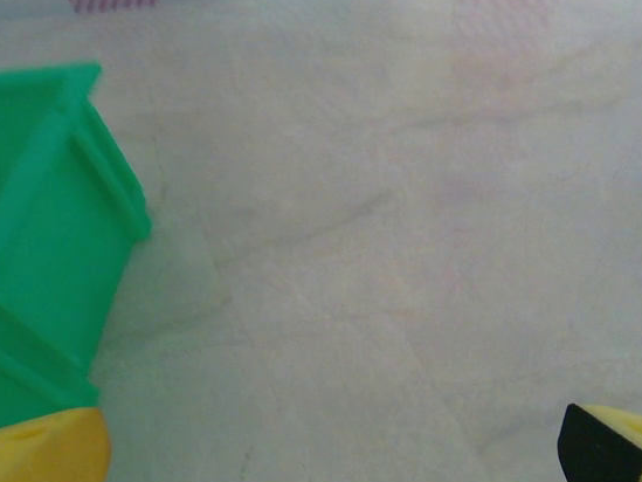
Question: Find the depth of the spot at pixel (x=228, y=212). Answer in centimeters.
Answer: Looks like 24.4 cm.

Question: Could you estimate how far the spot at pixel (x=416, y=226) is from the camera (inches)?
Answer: Looks like 8.8 in.

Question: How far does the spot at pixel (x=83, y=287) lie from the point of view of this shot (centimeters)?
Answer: 18.7 cm.

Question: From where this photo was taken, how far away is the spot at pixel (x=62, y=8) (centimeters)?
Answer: Depth: 43.9 cm.

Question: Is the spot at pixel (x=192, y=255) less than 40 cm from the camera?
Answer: Yep

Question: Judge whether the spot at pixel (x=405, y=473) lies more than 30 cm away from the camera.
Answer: Nope

